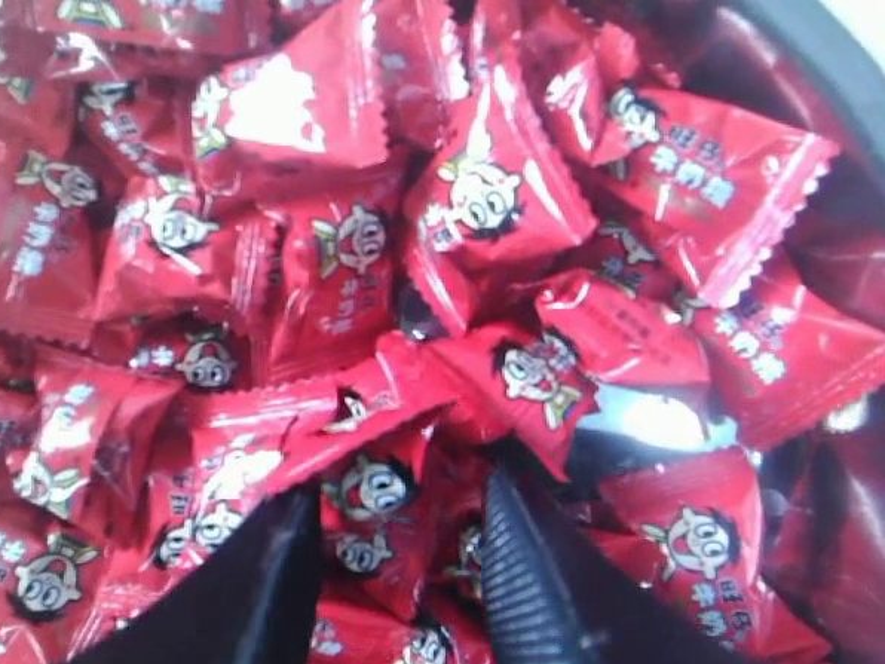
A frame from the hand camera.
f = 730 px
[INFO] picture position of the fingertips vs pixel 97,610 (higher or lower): Higher
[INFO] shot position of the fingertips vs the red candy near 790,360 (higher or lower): Lower
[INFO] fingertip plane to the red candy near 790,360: 12 mm
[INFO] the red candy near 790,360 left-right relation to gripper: Right
